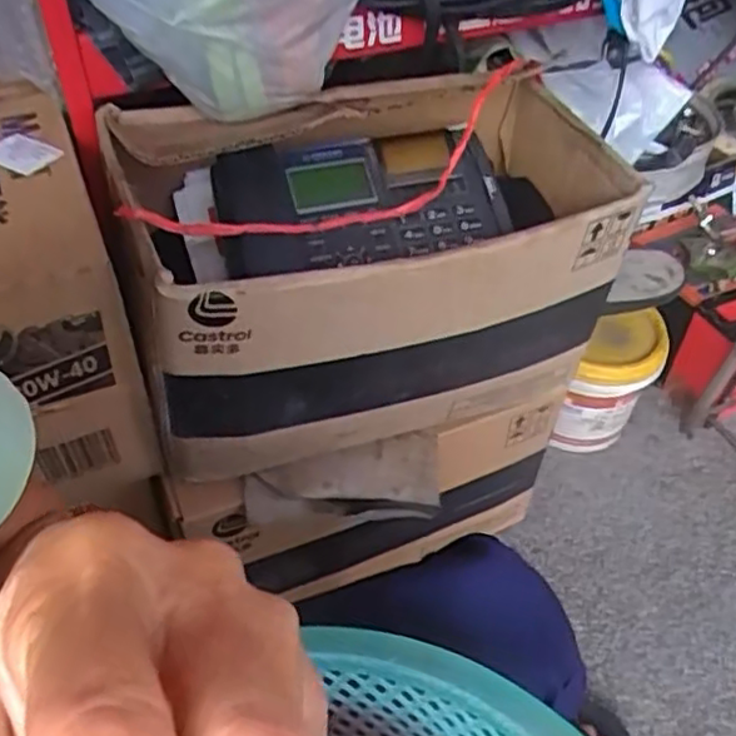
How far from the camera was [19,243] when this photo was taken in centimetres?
52.3

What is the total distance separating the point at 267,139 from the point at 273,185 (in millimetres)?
41

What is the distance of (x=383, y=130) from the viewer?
0.642 metres

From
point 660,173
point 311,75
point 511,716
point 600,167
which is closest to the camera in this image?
point 511,716

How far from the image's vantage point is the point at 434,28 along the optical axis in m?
0.687

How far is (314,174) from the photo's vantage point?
62.6 cm

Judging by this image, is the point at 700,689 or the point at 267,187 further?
the point at 700,689

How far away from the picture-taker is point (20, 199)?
1.831 ft

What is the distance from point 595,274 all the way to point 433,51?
28.4cm

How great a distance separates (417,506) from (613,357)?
1.200 ft

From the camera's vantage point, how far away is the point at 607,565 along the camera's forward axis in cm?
90.5

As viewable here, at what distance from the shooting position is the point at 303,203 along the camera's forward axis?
643mm

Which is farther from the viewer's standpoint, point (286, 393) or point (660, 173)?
point (660, 173)

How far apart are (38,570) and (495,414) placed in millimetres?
626

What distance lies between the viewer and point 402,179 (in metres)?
0.652

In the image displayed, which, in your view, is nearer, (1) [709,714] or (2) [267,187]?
(2) [267,187]

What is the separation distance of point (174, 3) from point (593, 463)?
75.8 cm

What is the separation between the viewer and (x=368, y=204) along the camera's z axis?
62.4cm

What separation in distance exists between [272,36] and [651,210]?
68.3 centimetres

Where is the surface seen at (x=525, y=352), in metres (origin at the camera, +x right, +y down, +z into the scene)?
(0.140, -0.014, 0.679)

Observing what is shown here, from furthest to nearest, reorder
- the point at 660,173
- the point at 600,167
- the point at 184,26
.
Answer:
the point at 660,173 > the point at 600,167 > the point at 184,26

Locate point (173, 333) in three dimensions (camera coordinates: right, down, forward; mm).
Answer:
(-135, -24, 529)

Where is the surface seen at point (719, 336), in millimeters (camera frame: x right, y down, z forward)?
(456, -41, 989)
